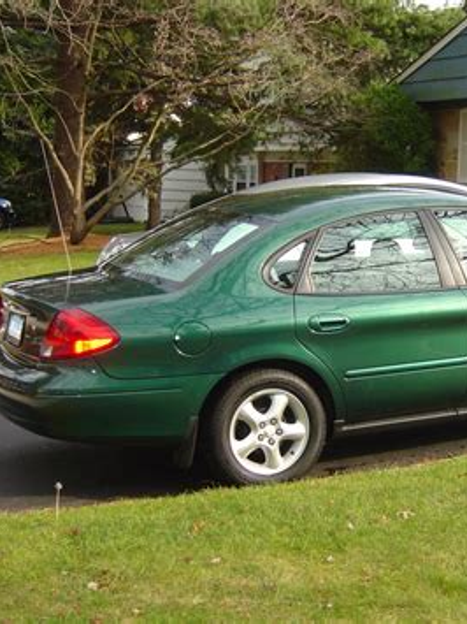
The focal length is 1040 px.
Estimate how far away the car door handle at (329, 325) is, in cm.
548.0
